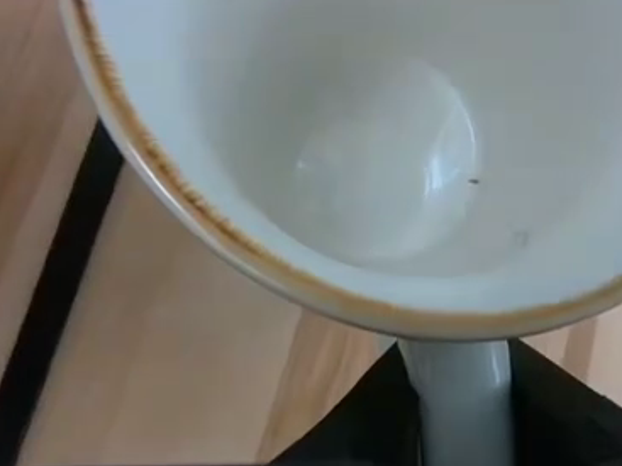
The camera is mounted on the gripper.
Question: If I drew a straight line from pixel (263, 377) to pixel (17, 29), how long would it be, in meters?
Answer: Best guess: 0.134 m.

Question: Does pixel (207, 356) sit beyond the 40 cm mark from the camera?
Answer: No.

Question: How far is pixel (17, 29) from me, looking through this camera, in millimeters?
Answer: I'd say 193 mm.

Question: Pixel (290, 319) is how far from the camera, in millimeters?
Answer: Pixel (290, 319) sits about 180 mm away.

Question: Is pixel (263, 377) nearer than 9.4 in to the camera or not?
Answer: Yes.

